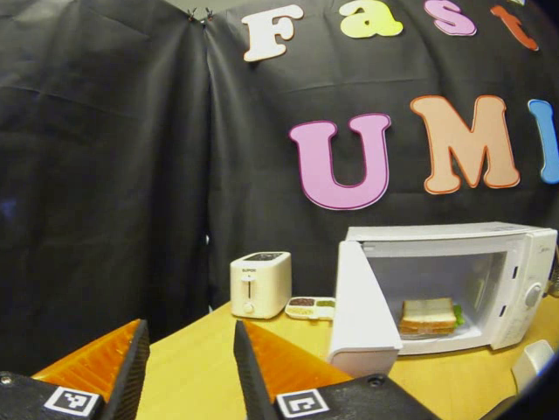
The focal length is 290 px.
Q: Could you estimate how far pixel (79, 14) is from the camera in cm? Answer in a sentence.
A: Looking through the camera, pixel (79, 14) is about 43.9 centimeters away.
Q: Could you estimate how far pixel (200, 261) is from the camera in cm? Answer in a sentence.
A: Looking through the camera, pixel (200, 261) is about 88.5 centimeters away.
Q: Could you estimate how far pixel (265, 10) is from the camera in cm? Answer in a sentence.
A: Looking through the camera, pixel (265, 10) is about 91.0 centimeters away.
Q: Could you estimate how far pixel (147, 199) is from the camera in cm? Answer in a sentence.
A: Looking through the camera, pixel (147, 199) is about 67.0 centimeters away.
